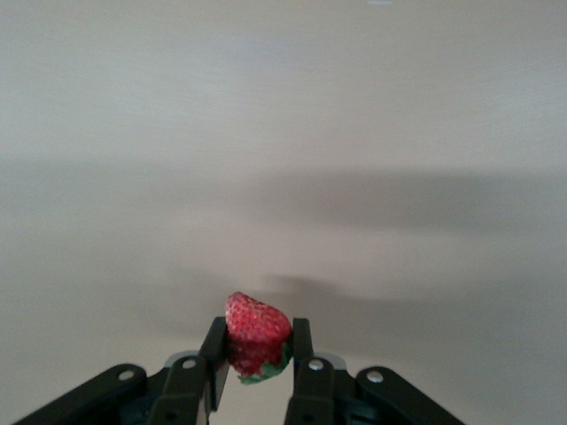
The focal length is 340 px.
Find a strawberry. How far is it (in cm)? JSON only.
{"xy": [259, 328], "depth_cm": 14.0}
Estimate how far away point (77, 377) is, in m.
0.23
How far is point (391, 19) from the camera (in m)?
0.17
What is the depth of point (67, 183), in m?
0.20
